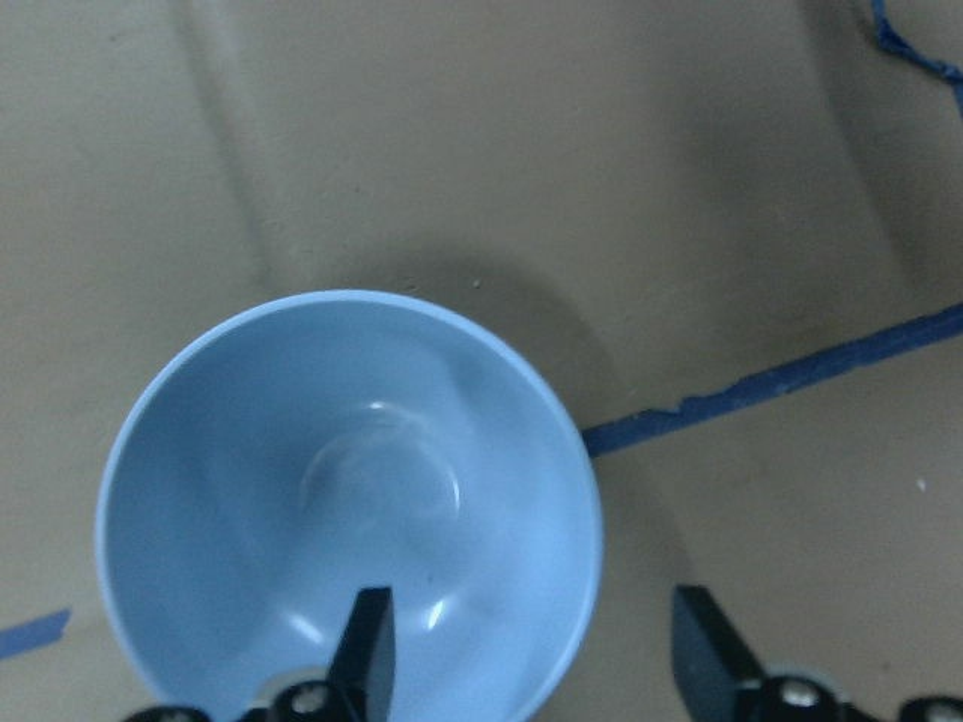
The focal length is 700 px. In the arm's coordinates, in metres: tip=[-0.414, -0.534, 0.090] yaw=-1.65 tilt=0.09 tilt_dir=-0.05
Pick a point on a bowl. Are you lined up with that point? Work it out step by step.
Bowl: at (346, 497)
Spot straight below the gripper: (525, 542)
Offset right in the picture: about -0.060 m
Offset up in the picture: about 0.011 m
Picture right, in the arm's axes = (cos(yaw), sin(yaw)) = (cos(-1.65), sin(-1.65)) = (-0.079, -0.997)
Picture up, in the arm's axes = (-sin(yaw), cos(yaw)) = (0.997, -0.079)
Move = offset right * picture right + offset up * picture up = -0.060 * (-0.079, -0.997) + 0.011 * (0.997, -0.079) = (0.016, 0.059) m
New position = tip + move = (-0.414, -0.534) + (0.016, 0.059) = (-0.398, -0.475) m
Length of the move = sqrt(0.016^2 + 0.059^2) = 0.061 m
Lined up (within 0.02 m)? 0.061 >= 0.02, so no
